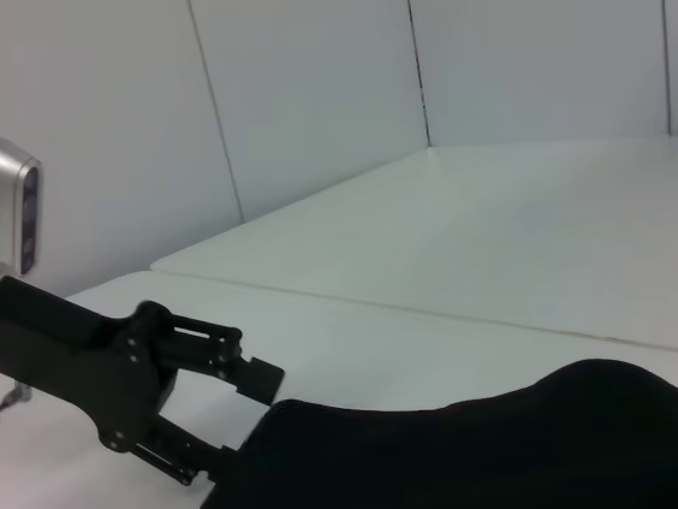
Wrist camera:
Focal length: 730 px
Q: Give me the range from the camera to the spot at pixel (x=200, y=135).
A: 0.975 metres
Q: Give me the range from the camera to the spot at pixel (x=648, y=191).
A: 0.768 metres
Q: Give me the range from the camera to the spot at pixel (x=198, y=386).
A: 0.534 metres
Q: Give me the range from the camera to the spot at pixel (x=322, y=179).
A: 1.124 metres
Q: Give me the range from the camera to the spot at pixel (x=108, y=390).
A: 0.368 metres
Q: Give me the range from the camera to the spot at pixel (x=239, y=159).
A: 1.021 metres
